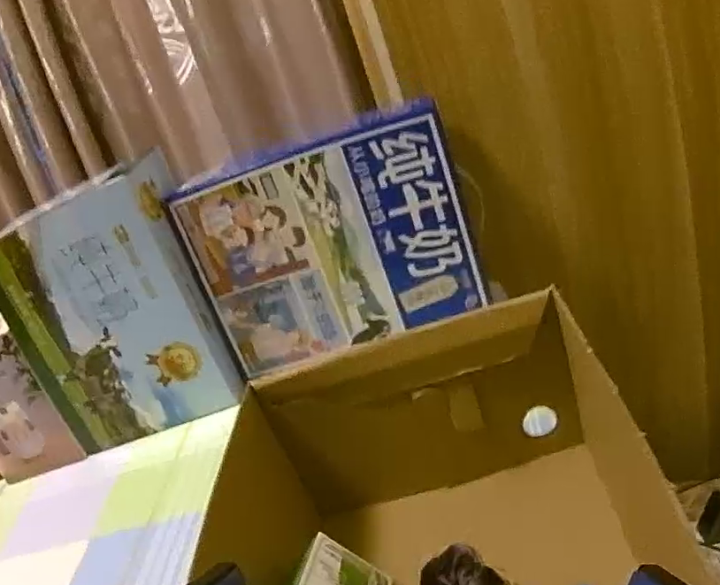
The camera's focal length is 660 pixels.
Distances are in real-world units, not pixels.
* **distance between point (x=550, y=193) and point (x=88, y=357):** 53.3 centimeters
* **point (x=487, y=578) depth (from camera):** 33.8 centimeters
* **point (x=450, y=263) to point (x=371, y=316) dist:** 9.8 centimeters
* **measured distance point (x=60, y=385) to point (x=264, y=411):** 35.3 centimeters
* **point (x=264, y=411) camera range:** 43.7 centimeters
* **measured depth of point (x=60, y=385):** 67.0 centimeters
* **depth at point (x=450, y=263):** 64.4 centimeters
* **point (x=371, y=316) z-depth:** 67.7 centimeters
